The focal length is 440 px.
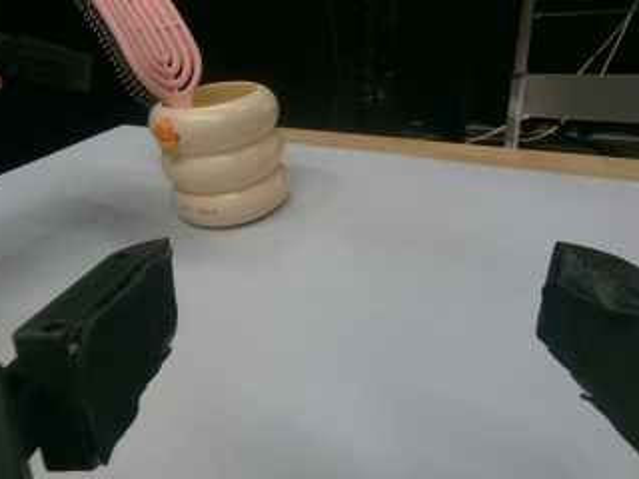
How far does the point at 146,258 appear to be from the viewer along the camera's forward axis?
0.083m

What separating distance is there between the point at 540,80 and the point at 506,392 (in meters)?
1.583

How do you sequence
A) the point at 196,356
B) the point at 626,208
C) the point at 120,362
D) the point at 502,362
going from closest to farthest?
the point at 120,362 → the point at 502,362 → the point at 196,356 → the point at 626,208

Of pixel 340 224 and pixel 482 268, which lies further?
pixel 340 224

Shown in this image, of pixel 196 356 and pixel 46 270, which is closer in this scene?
pixel 196 356

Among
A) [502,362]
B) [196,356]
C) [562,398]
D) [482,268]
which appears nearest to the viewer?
[562,398]

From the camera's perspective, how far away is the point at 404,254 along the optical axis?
300 millimetres

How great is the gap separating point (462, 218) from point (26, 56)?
1.037 ft

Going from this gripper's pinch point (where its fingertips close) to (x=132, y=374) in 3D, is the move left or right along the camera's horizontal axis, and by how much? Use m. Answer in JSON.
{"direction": "left", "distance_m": 0.039}

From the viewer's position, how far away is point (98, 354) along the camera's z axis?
6.4 cm

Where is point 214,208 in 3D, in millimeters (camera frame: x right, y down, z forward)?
(-82, -24, 341)

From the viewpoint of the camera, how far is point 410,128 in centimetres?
215.3

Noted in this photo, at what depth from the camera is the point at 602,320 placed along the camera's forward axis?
2.95 inches

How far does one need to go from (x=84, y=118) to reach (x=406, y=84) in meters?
1.560

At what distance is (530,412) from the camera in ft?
0.629

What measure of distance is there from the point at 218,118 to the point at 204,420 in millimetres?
201

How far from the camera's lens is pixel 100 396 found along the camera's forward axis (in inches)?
2.54

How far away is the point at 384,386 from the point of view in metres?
0.211

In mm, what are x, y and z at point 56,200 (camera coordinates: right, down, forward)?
(-274, -41, 447)

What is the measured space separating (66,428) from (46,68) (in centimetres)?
29.3

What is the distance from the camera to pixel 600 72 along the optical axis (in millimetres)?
1556

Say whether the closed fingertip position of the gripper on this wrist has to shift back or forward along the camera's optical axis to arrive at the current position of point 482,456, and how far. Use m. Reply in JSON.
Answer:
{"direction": "forward", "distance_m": 0.065}

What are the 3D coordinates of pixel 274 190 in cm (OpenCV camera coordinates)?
(-3.7, -4.0, 35.7)

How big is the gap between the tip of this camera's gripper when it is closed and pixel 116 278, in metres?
0.057

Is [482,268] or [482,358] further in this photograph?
[482,268]

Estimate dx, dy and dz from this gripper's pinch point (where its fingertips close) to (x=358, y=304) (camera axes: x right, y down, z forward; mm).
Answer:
(16, 33, 150)

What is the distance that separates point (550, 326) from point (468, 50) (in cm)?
170.8
